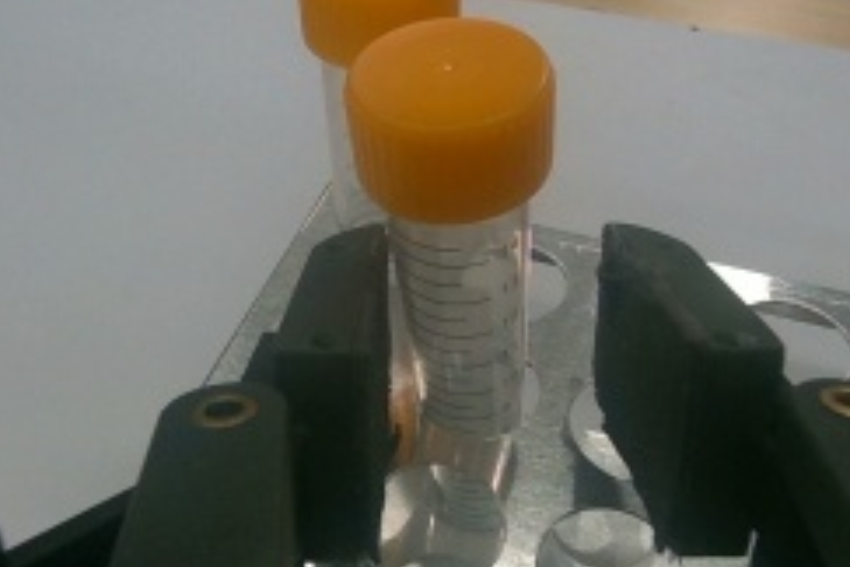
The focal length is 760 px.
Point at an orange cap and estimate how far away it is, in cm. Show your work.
Location: (449, 96)
Opposite edges: (351, 120), (550, 120)
Size in the image = 550 - 351 = 199 px
Actual size ~ 1.9 cm
Depth = focal length * actual size / size in the image = 760 * 1.9 / 199 = 7.3 cm
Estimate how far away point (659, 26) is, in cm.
33.8
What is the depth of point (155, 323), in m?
0.22
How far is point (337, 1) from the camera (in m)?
0.09
